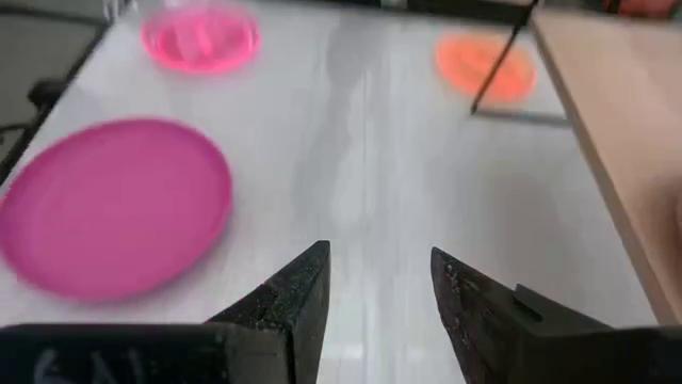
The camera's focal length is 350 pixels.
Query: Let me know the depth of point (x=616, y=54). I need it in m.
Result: about 0.325m
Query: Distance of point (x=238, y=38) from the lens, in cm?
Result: about 47.1cm
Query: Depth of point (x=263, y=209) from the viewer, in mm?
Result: about 348mm
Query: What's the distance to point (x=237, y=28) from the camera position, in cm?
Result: about 48.0cm
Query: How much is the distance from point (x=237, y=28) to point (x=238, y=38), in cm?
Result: about 2.1cm
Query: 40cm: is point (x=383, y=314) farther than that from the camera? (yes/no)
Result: no
